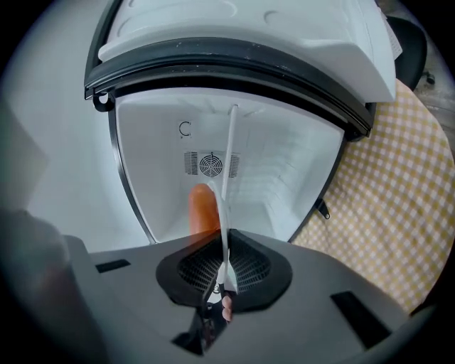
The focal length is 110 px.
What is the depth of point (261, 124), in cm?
29.0
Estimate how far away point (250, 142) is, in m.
0.318
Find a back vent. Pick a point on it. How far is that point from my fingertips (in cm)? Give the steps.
Where the fingertips would meet: pixel (221, 229), depth ≈ 10.7 cm
Back vent: pixel (190, 156), depth ≈ 32.9 cm
Forward = object depth - fingertip depth = 32.9 - 10.7 = 22.2 cm
Right of the fingertips ≈ -11.4 cm
Down from the fingertips ≈ -12.7 cm
Straight-line distance = √(forward² + right² + down²) = √(22.2² + (-11.4)² + (-12.7)²) = 28.0 cm
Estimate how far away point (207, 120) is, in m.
0.282
